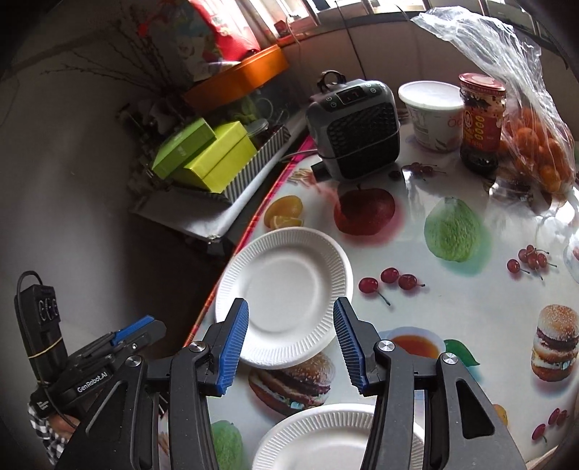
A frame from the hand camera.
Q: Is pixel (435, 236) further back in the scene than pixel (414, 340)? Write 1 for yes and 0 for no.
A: 1
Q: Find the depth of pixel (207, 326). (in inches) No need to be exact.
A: about 11 inches
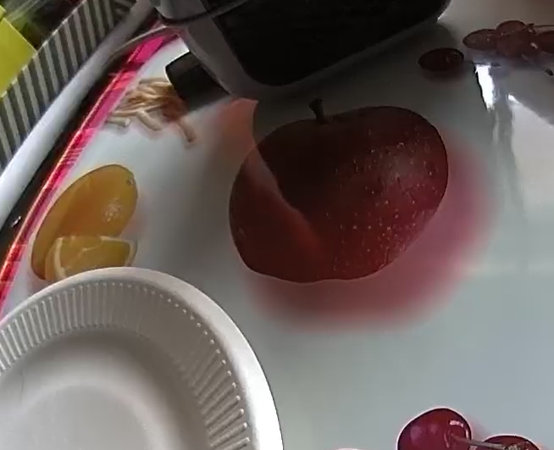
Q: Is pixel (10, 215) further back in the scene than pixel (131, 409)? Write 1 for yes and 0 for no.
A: 1
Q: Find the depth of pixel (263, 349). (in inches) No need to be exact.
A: about 6 inches
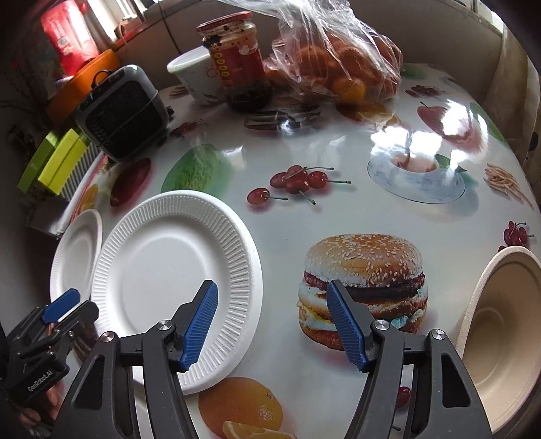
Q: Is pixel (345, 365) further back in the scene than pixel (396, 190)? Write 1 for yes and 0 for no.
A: 0
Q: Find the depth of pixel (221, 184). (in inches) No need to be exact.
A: about 8 inches
